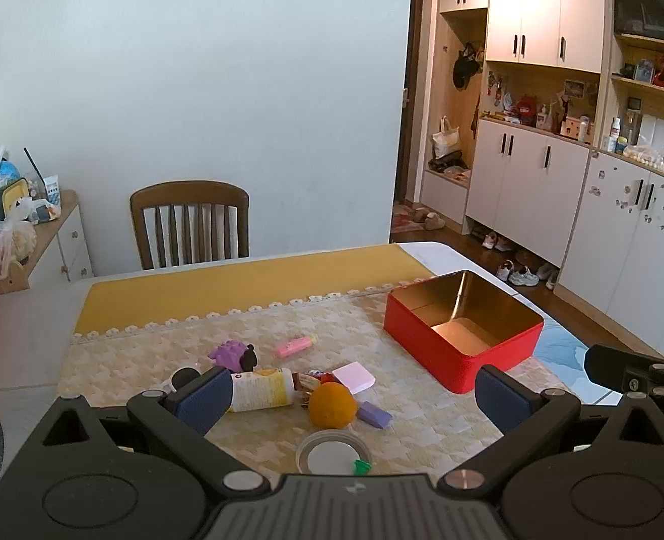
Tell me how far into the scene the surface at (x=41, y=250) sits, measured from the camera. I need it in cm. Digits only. 72.9
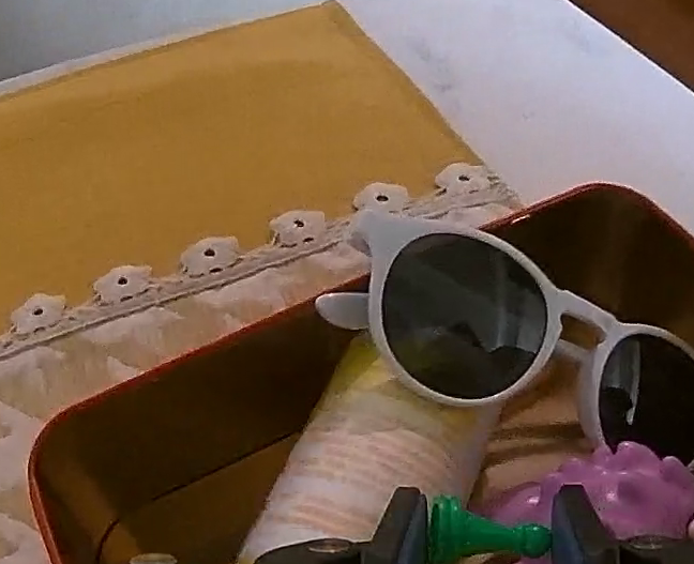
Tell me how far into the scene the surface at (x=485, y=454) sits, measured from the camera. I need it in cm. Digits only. 19.5
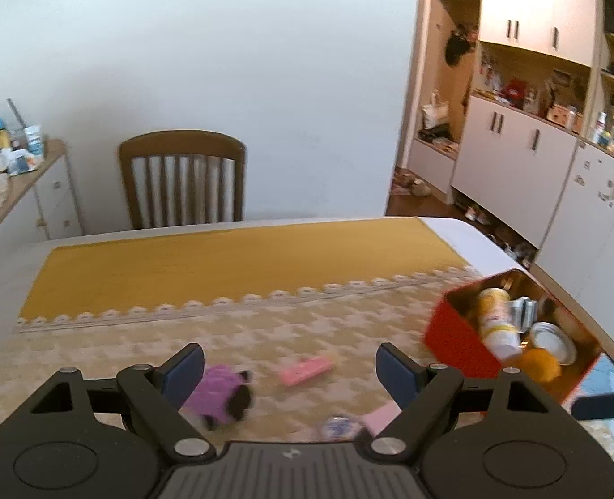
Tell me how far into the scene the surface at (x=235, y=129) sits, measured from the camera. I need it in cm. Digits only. 107.1
